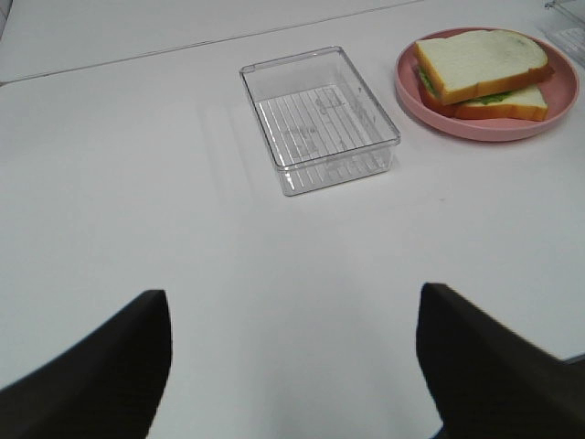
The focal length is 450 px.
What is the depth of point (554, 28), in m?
0.654
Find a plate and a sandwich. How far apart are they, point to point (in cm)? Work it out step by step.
Plate: pixel (559, 91), depth ≈ 54.0 cm
Sandwich: pixel (476, 73), depth ≈ 51.1 cm
Difference in the image plane ≈ 11.1 cm
Depth difference = 54.0 − 51.1 = 2.9 cm
Total distance = √(difference in the image plane² + depth difference²) = √(11.1² + 2.9²) = 11.5 cm
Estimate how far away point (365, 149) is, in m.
0.453
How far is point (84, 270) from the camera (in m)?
0.432
